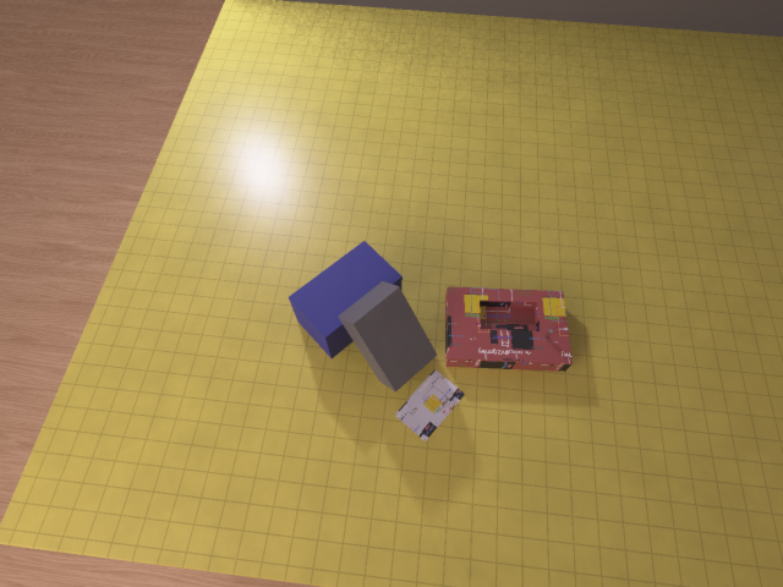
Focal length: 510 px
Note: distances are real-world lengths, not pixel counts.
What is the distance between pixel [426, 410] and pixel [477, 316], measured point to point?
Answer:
0.150m
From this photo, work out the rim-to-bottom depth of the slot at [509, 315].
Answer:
0.020m
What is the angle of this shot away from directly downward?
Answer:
28 degrees
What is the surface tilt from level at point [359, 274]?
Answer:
0 degrees
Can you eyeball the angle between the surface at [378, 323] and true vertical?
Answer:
42 degrees
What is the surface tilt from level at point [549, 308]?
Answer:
0 degrees
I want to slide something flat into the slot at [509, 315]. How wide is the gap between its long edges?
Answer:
0.045m
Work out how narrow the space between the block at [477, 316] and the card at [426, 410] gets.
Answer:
0.013m
